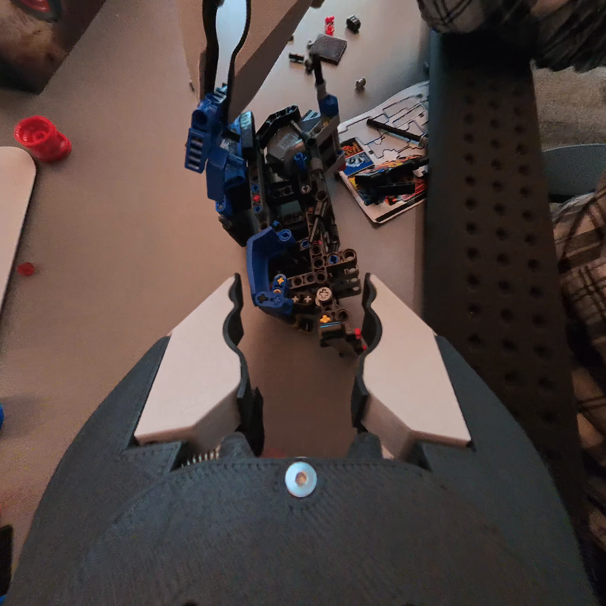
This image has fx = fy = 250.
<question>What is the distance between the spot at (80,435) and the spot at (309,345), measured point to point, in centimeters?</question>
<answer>14.5 cm.</answer>
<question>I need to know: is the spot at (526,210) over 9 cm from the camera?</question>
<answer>Yes.</answer>
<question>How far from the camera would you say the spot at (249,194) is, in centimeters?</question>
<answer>16.4 cm.</answer>
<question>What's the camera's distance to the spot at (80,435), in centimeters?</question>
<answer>6.0 cm.</answer>
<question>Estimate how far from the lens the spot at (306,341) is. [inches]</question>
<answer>7.6 in.</answer>
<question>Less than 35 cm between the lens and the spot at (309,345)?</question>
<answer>Yes.</answer>
